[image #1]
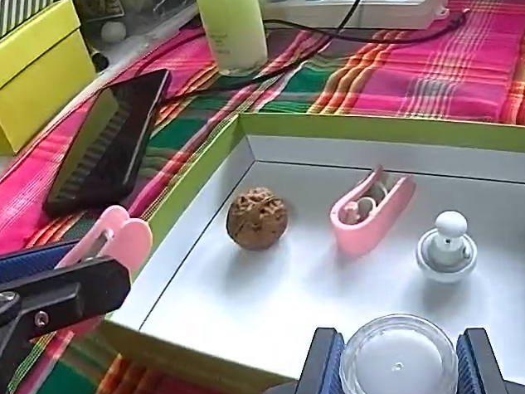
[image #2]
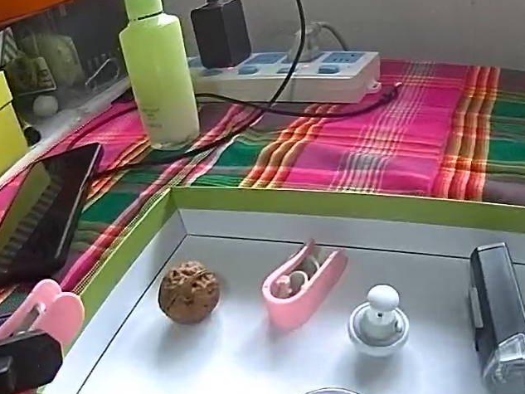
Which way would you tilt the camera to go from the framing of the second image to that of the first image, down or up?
down
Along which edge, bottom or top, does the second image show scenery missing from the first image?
top
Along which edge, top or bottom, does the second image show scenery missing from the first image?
top
